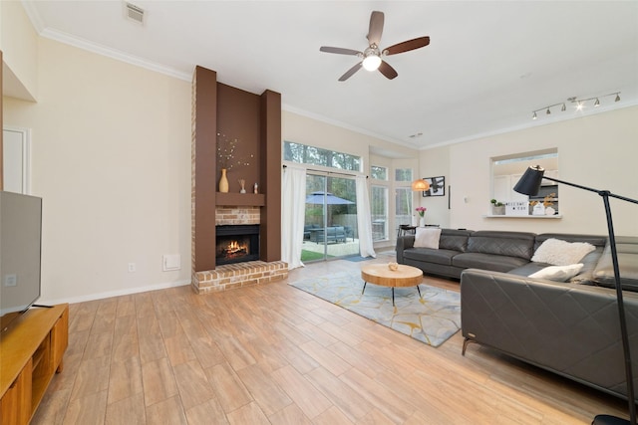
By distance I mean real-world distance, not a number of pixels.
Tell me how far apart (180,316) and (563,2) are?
518cm

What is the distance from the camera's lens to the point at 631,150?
13.8ft

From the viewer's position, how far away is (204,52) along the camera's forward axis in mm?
3209

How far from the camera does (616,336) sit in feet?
4.40

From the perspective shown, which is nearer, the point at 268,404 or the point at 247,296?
the point at 268,404

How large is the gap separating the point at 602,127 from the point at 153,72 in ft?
26.2

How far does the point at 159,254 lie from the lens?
3480mm

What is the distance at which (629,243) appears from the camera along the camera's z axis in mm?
2812

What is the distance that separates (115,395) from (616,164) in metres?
7.66

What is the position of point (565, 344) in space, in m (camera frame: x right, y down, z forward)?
(1.58, 0.85, 1.50)

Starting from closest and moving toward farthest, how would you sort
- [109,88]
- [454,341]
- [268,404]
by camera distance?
[268,404] < [454,341] < [109,88]

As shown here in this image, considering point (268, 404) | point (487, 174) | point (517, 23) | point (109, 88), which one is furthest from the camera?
point (487, 174)

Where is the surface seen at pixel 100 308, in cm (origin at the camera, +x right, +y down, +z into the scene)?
(-260, 114, 279)

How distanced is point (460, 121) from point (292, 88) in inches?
157

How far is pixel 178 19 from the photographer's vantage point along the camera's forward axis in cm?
264

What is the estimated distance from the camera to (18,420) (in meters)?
1.09

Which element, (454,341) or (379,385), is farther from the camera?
(454,341)

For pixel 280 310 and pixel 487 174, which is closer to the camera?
pixel 280 310

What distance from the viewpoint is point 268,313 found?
274 centimetres

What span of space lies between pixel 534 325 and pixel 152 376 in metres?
2.72

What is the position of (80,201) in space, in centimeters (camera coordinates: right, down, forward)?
(-303, -14, 298)

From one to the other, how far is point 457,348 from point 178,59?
4.84 metres

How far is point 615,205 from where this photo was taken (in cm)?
434
